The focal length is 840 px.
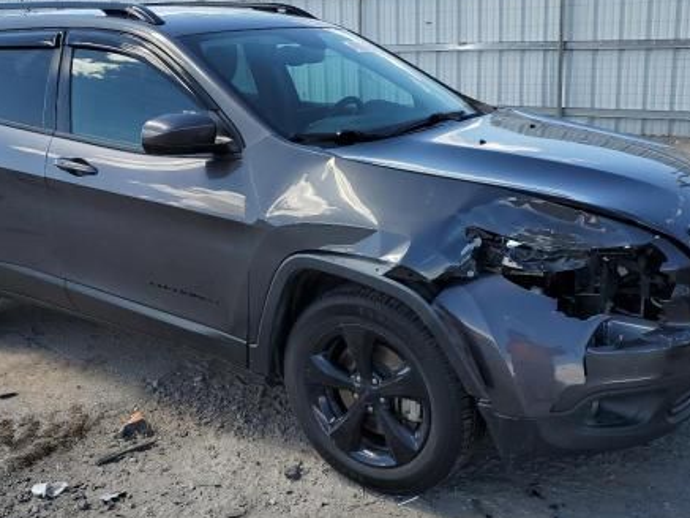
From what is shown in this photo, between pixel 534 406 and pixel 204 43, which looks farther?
pixel 204 43

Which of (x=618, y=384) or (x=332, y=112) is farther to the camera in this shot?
(x=332, y=112)

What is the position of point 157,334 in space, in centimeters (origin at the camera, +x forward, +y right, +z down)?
(369, -83, 33)

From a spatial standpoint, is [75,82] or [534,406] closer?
[534,406]

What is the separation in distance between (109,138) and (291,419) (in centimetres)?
150

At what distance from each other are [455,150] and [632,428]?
1.18 meters

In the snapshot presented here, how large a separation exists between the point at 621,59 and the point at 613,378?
9.42 metres

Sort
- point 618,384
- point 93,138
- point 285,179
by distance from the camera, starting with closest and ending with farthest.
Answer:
point 618,384, point 285,179, point 93,138

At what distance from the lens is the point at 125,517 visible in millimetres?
3080

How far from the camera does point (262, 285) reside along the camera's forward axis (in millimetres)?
3211

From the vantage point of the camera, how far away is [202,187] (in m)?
3.32

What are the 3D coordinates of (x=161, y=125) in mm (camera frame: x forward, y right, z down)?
(3179, -700, -509)

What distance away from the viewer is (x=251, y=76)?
3.57 metres

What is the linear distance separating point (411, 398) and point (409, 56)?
10.6 meters

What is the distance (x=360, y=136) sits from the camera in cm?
338

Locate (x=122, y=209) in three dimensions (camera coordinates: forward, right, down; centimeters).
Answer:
(358, -96, -21)

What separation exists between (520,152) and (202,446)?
180cm

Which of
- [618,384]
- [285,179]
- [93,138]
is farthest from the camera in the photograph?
[93,138]

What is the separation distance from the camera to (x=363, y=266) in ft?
9.49

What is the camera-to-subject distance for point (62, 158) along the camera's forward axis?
12.4 feet

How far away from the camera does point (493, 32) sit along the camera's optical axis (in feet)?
39.3

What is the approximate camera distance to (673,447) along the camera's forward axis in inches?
136

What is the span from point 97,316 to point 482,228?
2.05 meters
